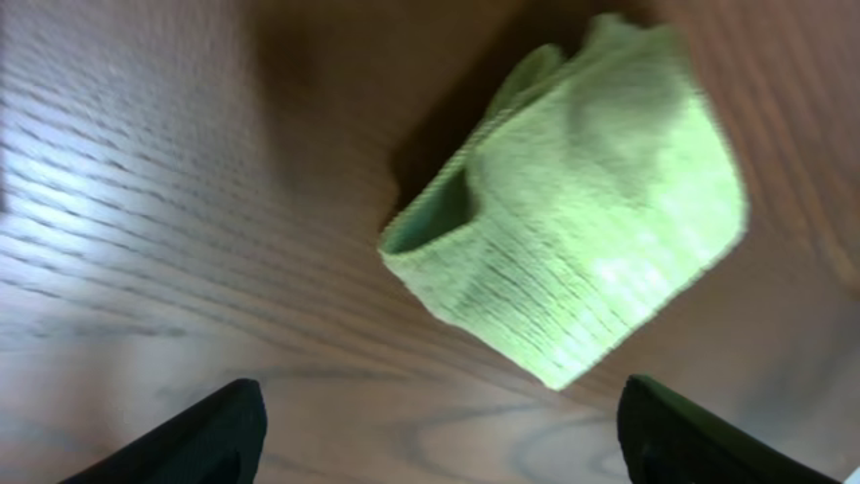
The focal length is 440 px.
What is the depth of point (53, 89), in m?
0.12
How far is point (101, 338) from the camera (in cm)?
15.8
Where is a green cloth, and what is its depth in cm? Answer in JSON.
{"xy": [578, 214], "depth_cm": 16.8}
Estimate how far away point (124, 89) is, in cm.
12.9
